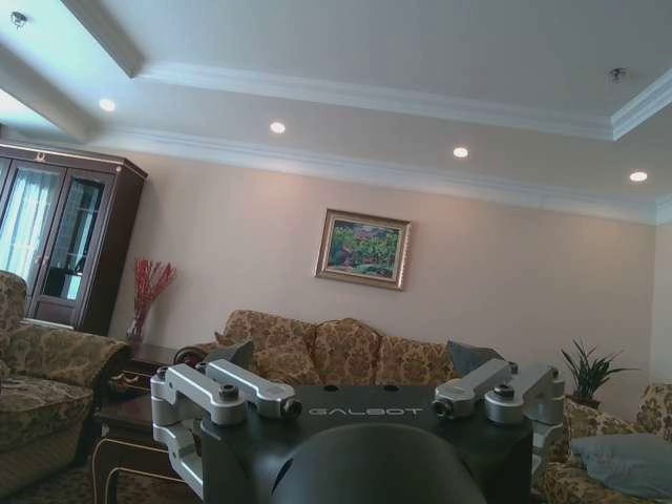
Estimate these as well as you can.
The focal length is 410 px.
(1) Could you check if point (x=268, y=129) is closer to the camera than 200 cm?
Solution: no
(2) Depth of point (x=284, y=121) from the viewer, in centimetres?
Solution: 334.6 cm or so.
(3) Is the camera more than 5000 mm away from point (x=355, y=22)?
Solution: no
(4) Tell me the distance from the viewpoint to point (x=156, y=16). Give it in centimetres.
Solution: Close to 247.9 cm.
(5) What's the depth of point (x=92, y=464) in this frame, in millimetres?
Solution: Approximately 1507 mm.
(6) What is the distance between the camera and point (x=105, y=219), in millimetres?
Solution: Maybe 3470 mm.
